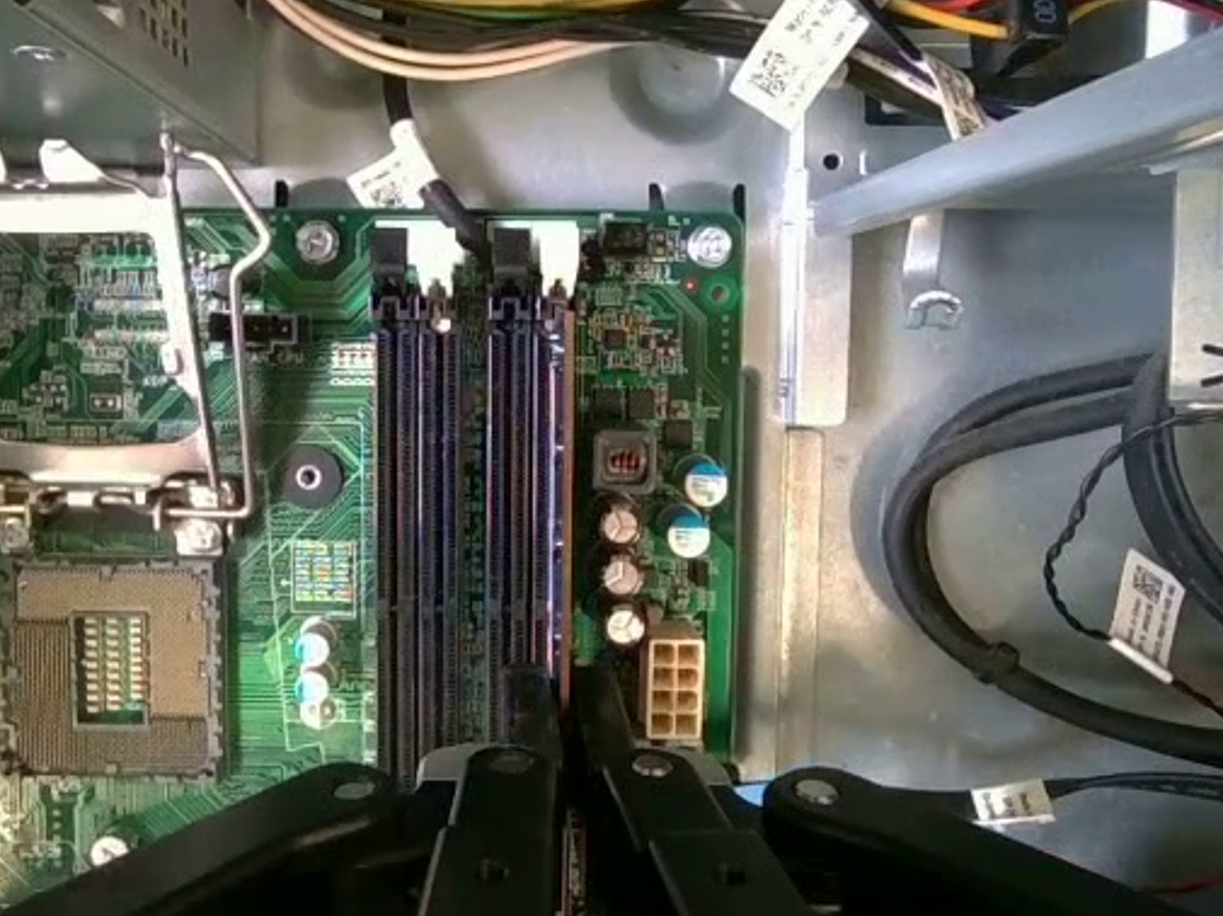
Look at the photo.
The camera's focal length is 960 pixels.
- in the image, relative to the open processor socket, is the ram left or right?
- right
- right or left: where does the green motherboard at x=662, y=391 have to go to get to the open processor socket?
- left
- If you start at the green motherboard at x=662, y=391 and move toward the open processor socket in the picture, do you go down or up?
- down
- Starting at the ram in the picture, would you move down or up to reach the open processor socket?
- down
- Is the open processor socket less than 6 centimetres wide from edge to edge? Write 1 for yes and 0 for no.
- 1
